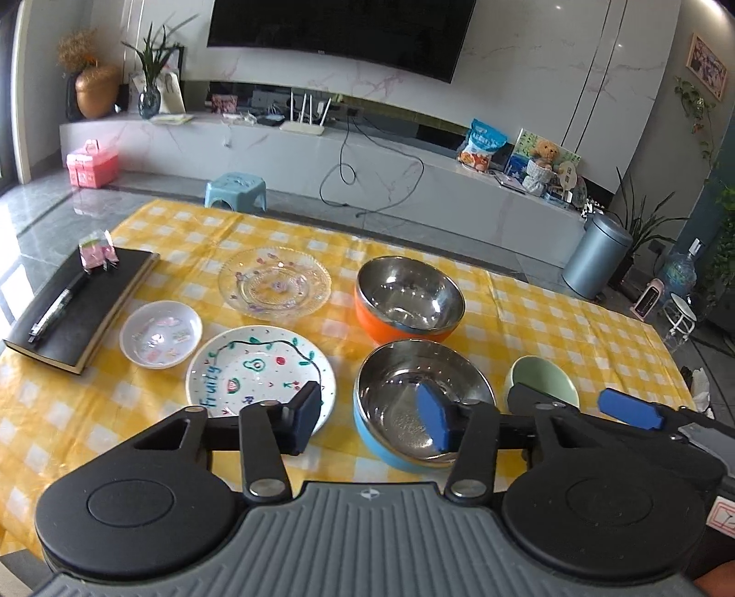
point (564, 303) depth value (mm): 581
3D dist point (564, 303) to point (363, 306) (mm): 444
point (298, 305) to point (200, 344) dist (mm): 127
